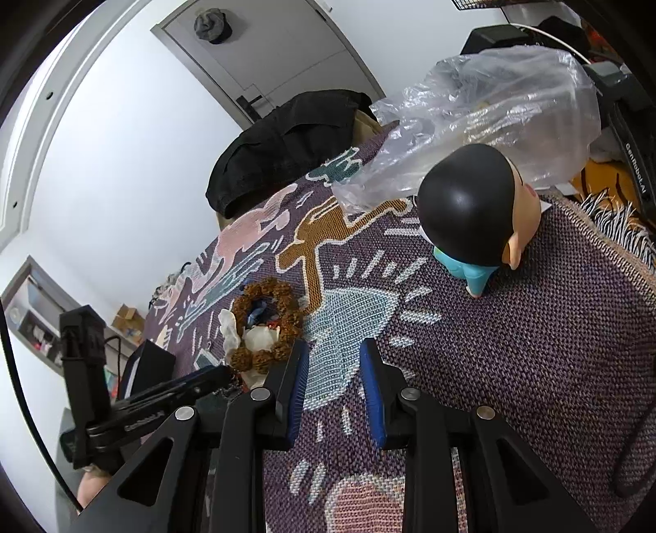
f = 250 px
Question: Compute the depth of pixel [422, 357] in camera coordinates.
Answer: Estimated at 14.1 cm.

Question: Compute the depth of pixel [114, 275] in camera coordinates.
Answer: Estimated at 173.2 cm.

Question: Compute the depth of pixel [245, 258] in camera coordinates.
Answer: Estimated at 39.9 cm.

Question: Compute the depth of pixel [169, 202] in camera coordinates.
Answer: Estimated at 151.5 cm.

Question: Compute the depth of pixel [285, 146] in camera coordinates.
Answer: Estimated at 55.9 cm.

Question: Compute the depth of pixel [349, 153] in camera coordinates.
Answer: Estimated at 39.6 cm.

